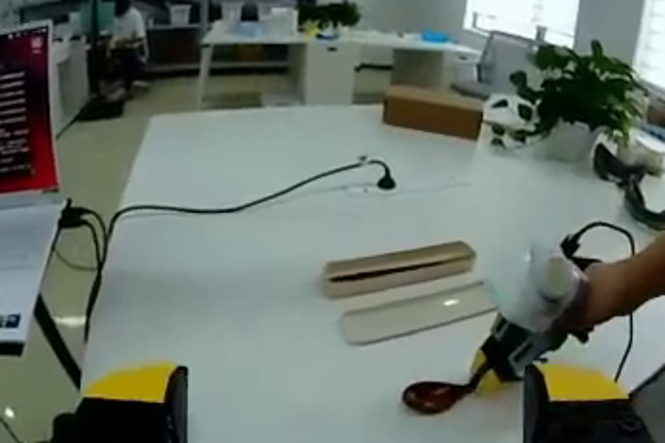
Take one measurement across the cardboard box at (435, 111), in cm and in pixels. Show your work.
Actual size ≈ 30.1 cm
Edge pixels: (383, 102), (482, 120)
Size in pixels = √((482 − 383)² + (120 − 102)²) = 101 px
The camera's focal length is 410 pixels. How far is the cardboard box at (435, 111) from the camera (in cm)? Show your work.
Distance = focal length × actual size / size in pixels = 410 × 30.1 / 101 = 122.2 cm
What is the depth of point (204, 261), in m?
0.57
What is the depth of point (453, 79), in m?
3.73
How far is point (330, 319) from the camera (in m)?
0.50
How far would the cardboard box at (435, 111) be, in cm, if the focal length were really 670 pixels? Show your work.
Distance = focal length × actual size / size in pixels = 670 × 30.1 / 101 = 199.7 cm
